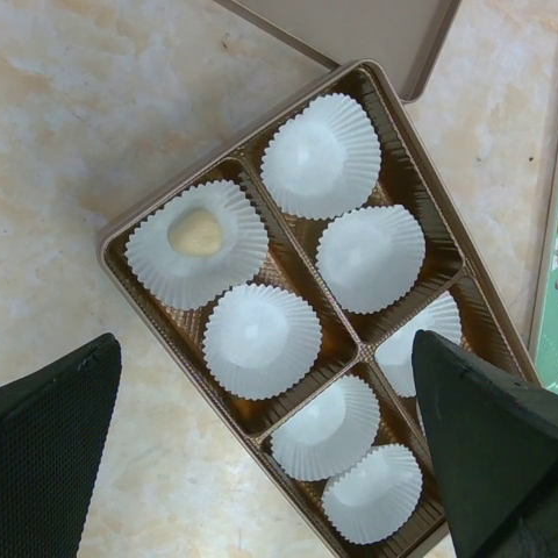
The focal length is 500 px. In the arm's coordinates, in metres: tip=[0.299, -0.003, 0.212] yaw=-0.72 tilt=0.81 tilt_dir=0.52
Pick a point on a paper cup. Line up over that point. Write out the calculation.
Paper cup: at (184, 279)
Spot straight below the gripper: (173, 279)
Offset right in the picture ~ 0.006 m
Offset up in the picture ~ 0.000 m
Picture right, in the arm's axes = (cos(yaw), sin(yaw)) = (cos(-0.72), sin(-0.72)) = (0.752, -0.659)
Picture up, in the arm's axes = (-sin(yaw), cos(yaw)) = (0.659, 0.752)
Move = offset right * picture right + offset up * picture up = 0.006 * (0.752, -0.659) + 0.000 * (0.659, 0.752) = (0.005, -0.004) m
Target = tip + move = (0.299, -0.003) + (0.005, -0.004) = (0.304, -0.007) m
Length of the move = sqrt(0.005**2 + (-0.004)**2) = 0.006 m
Lined up already (within 0.02 m)? 0.006 < 0.02, so yes
